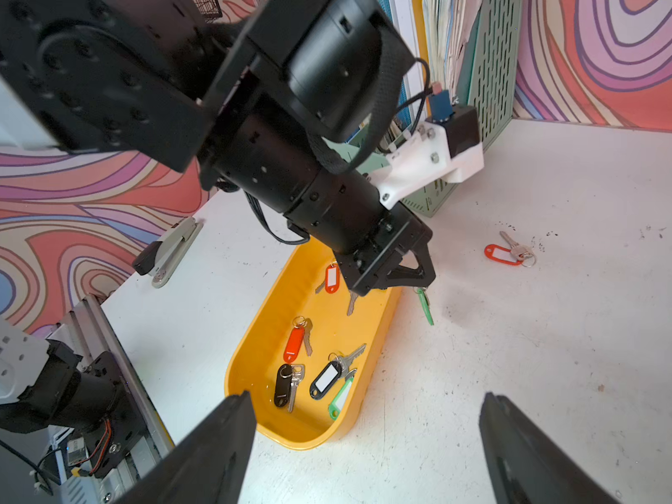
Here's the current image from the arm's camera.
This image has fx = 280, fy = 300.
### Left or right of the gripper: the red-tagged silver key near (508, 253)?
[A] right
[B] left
A

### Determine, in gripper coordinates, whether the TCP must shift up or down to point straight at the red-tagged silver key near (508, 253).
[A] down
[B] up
A

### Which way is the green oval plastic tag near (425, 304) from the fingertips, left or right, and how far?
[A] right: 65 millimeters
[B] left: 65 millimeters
A

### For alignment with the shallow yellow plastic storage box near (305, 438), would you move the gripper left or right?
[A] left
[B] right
A

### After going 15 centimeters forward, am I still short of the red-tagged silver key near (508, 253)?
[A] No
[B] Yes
B

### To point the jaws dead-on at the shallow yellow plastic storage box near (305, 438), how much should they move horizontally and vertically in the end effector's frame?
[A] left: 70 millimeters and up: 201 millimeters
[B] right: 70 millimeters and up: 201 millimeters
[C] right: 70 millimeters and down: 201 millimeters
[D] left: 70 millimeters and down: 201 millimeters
D

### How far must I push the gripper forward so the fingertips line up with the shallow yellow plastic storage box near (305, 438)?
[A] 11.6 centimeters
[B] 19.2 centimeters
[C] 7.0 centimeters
A

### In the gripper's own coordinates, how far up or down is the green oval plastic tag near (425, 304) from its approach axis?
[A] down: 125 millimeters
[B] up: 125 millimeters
A

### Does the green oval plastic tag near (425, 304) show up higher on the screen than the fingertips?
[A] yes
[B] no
A

